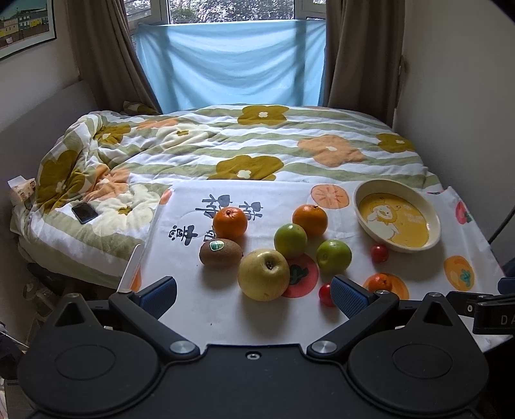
Operator: Of the statements the kiwi is nearer or the phone is nearer, regarding closeness to the lens, which one is an error?
Robot: The phone is nearer.
Operator: Where would the phone land, top or bottom, once the image is given a quarter-turn clockwise?
Robot: Top.
Operator: If the kiwi is tapped gently on its right side as the camera sees it, so it shifts a bit, are the phone and the kiwi closer together or further apart afterwards?
Robot: Closer together.
Operator: Which direction of camera yaw, right or left, would bring the bowl at 406,220 closer to the middle of the image?
Robot: Right.
